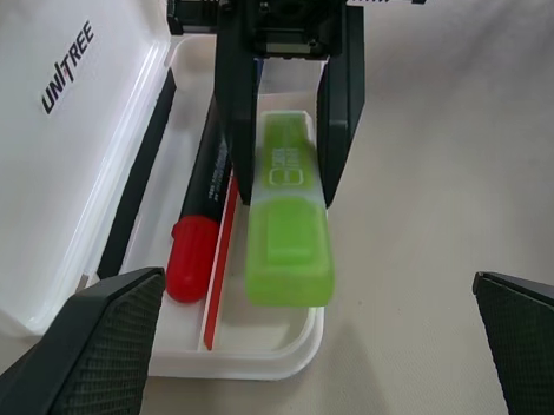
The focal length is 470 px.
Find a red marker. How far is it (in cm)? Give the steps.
Pixel: (197, 229)
Edges: (184, 198), (222, 205)
Span in pixels = sqrt((222 - 184)^2 + (205 - 198)^2) = 39 px
Physical span: about 1.4 cm
Depth = focal length * physical span / span in pixels = 470 * 1.4 / 39 = 16.9 cm
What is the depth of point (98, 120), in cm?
18.1
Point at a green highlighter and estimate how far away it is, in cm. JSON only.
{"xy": [288, 256], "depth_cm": 13.5}
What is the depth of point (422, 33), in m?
0.24
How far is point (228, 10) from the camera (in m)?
0.16
